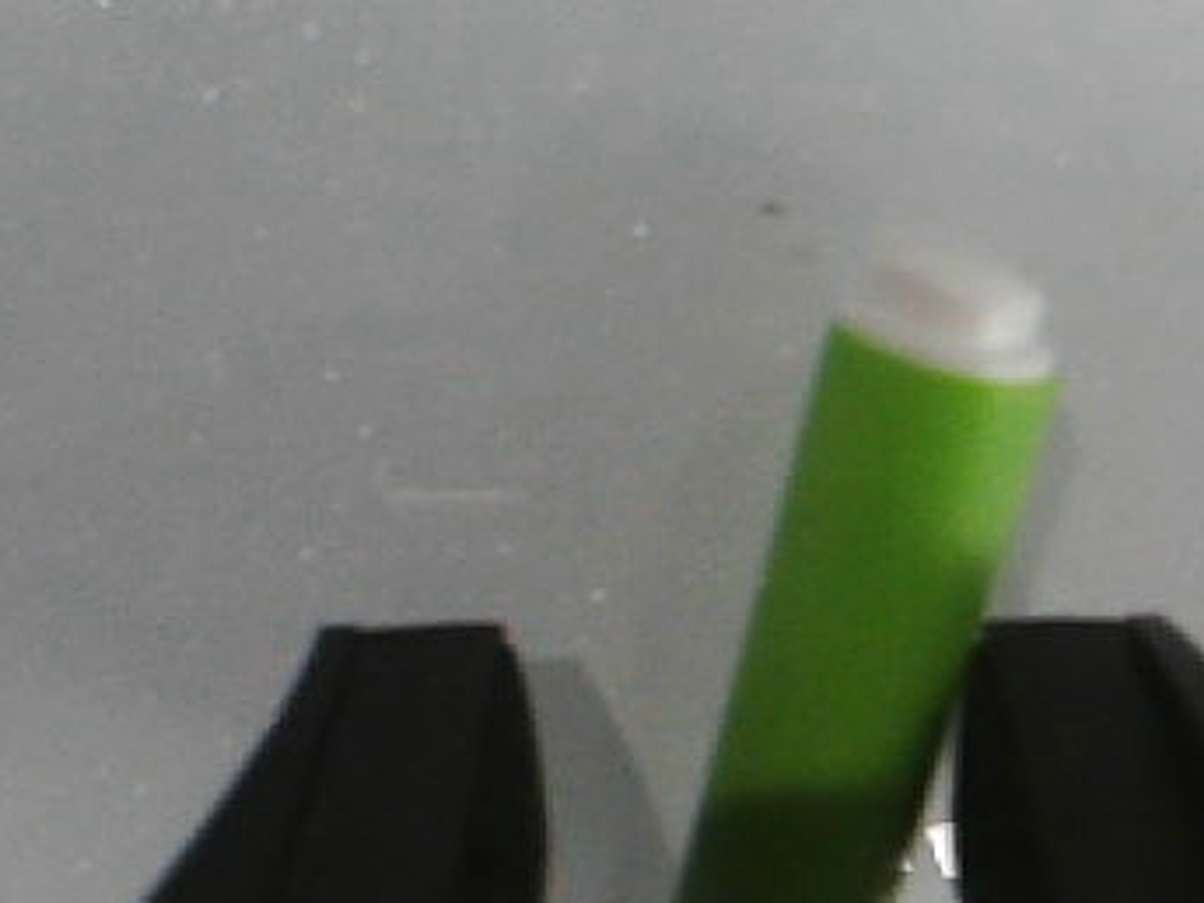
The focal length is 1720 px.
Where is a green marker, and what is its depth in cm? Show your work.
Pixel: (932, 397)
Edges: (731, 700), (933, 758)
Size in the image = √((933 − 731)² + (758 − 700)²) = 210 px
Real size ≈ 1.3 cm
Depth = focal length × real size ÷ size in the image = 1720 × 1.3 ÷ 210 = 10.6 cm
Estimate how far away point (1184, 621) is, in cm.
12.0
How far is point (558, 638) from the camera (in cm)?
12.2
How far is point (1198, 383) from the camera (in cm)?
11.7
